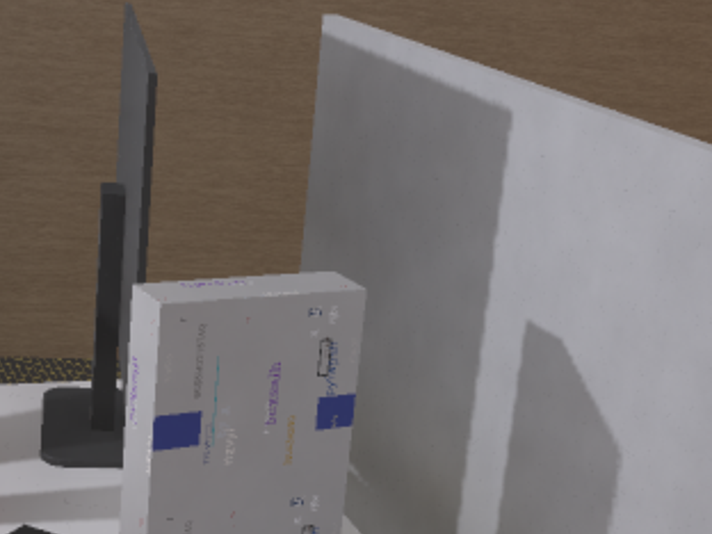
Q1. The point at x=58, y=505 farther than the point at x=229, y=498 by?
A1. about 21 centimetres

Q2. What's the straight distance from the monitor at pixel x=69, y=409 over to the point at x=656, y=528?
A2. about 76 centimetres

Q3. From the camera, how far is the monitor at pixel x=69, y=409?
A3. about 168 centimetres

Q4. From this vantage point, how far off is the point at x=400, y=90?
A4. about 160 centimetres

Q5. I want to know how far the point at x=53, y=478 is from the camera.
A5. about 152 centimetres

Q6. Tell me if the point at x=122, y=427 is nearer to the camera than 200 centimetres. Return a boolean.
A6. true

Q7. Estimate the distance from the camera to the point at x=345, y=295.
A7. about 125 centimetres

